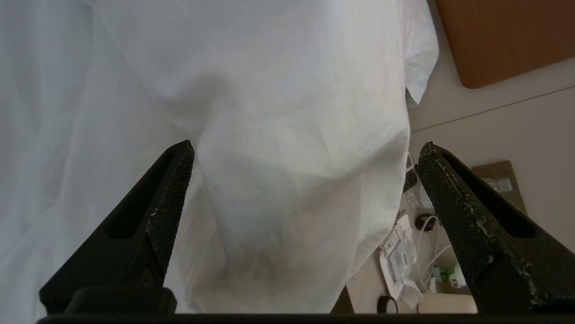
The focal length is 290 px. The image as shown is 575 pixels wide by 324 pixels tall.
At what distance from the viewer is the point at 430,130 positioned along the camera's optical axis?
2.763ft

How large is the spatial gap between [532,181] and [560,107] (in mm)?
185

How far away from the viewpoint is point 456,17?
2.331 feet

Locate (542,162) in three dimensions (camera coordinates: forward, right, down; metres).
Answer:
(0.702, 0.629, -0.006)

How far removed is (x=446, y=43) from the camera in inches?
29.96

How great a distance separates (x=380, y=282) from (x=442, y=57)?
0.610 metres

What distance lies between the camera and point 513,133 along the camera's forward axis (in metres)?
0.727

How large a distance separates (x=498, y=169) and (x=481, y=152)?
2.38 inches

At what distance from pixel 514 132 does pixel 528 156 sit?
6.9 centimetres

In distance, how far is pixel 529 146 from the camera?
0.712m

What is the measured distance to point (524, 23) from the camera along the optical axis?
64.3 cm

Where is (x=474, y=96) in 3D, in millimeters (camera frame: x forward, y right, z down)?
(762, 497, -181)

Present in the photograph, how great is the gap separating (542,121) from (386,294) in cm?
56.2

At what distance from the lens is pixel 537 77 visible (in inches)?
26.71

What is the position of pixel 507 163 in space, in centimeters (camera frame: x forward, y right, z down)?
(73.9, 56.9, -0.2)

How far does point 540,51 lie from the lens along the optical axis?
2.130 ft

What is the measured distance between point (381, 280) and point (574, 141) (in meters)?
0.554

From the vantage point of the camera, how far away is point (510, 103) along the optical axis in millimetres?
719
